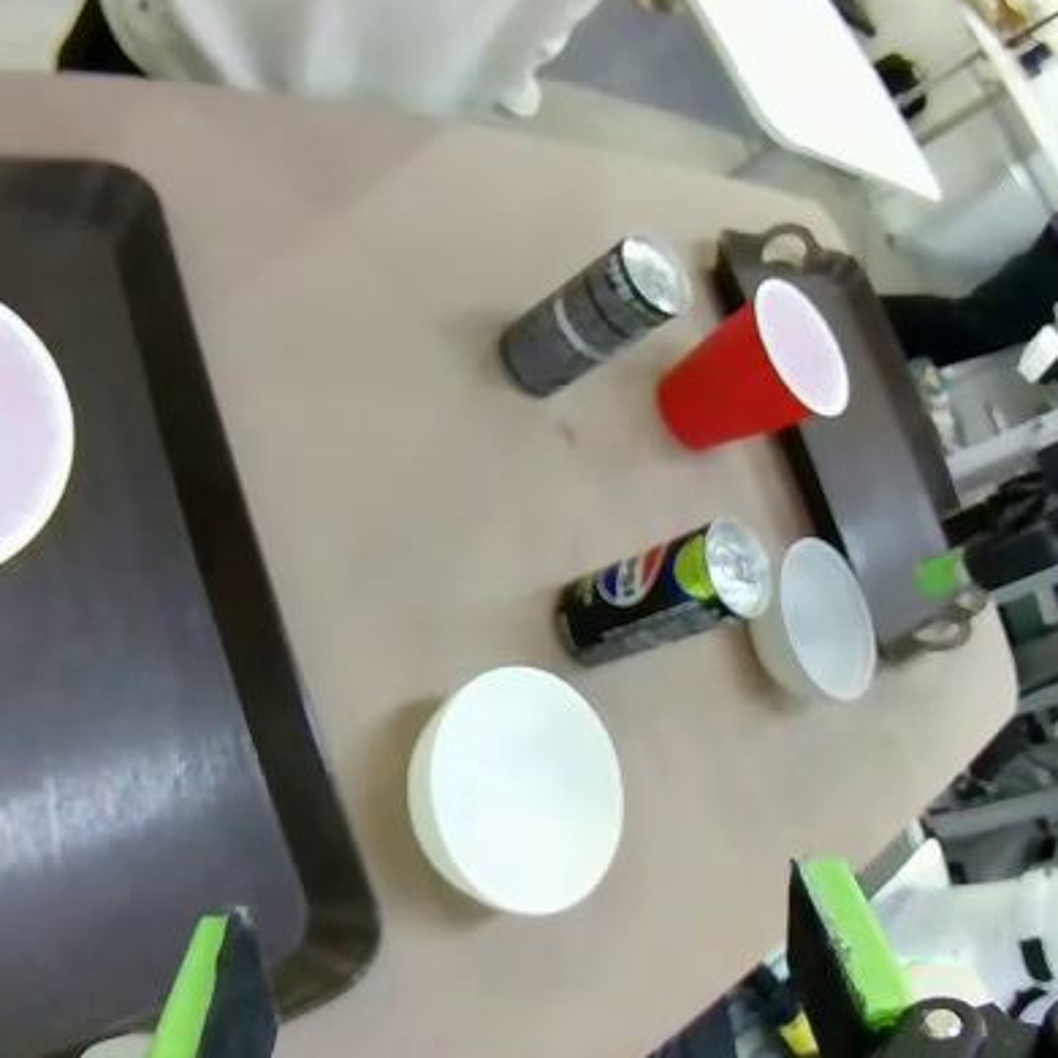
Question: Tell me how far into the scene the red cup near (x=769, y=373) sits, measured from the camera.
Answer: 59.0 centimeters

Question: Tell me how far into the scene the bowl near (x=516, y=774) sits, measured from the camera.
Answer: 43.7 centimeters

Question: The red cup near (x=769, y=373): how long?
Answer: 12.9 centimeters

